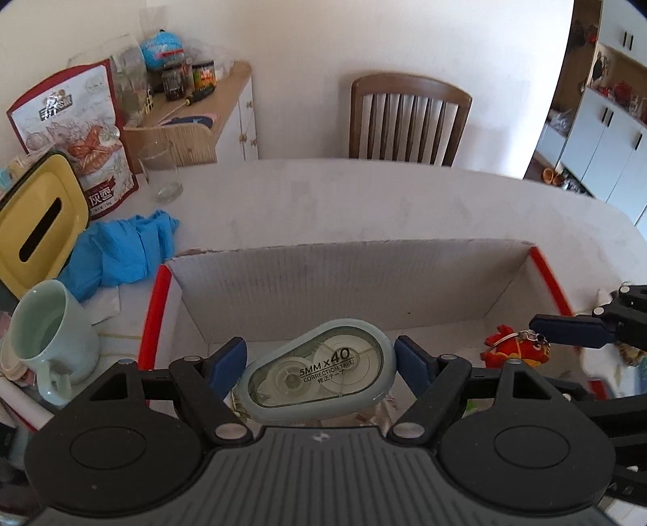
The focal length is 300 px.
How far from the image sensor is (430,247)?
20.0cm

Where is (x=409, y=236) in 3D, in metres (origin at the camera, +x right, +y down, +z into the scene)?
(0.111, -0.041, 0.365)

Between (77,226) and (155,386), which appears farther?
(77,226)

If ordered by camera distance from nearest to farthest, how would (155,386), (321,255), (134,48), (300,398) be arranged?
(155,386), (300,398), (321,255), (134,48)

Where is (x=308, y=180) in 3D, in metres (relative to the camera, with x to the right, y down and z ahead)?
(-0.017, -0.131, 0.434)

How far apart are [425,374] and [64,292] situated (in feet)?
0.951

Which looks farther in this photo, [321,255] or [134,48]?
[134,48]

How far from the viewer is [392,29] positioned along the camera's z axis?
0.773 meters

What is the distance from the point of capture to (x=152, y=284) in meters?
0.302

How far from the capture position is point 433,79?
869 mm

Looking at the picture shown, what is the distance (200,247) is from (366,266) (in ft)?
0.731

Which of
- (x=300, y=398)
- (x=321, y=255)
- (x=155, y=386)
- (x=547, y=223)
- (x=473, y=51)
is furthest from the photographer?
(x=473, y=51)

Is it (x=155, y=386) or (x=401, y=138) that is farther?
(x=401, y=138)

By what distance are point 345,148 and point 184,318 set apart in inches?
42.74

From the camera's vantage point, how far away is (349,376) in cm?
13.2

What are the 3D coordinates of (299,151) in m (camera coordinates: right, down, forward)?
(-0.084, -0.463, 1.135)

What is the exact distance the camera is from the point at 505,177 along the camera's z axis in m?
0.485

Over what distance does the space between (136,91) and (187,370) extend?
726 mm

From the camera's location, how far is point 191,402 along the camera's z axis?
70 mm

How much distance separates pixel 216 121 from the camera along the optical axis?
1.758ft

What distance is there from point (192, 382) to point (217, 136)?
0.520 m

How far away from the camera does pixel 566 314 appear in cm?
16.4

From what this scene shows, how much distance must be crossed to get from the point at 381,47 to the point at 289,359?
1088 millimetres
